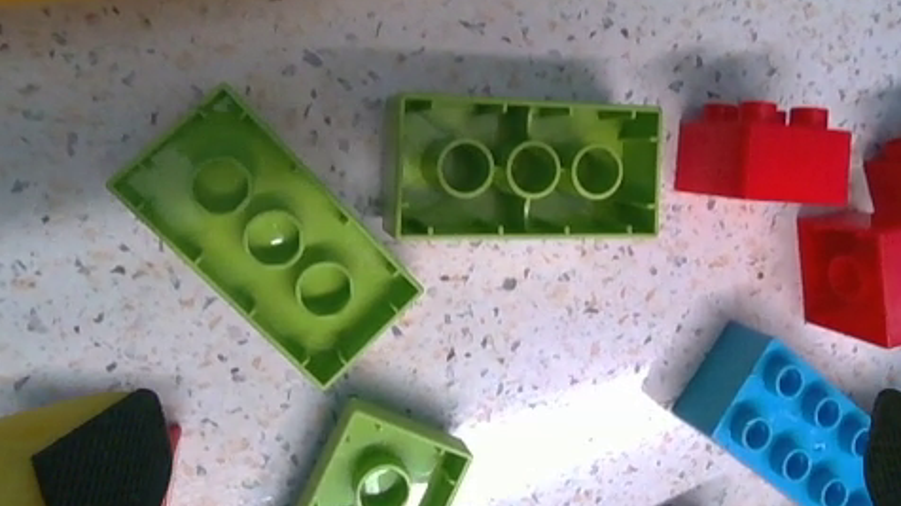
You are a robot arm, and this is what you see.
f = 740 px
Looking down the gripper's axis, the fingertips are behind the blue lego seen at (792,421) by 8 cm.
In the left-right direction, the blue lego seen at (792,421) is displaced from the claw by 7 cm right.
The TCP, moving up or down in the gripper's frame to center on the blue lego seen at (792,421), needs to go 8 cm down.
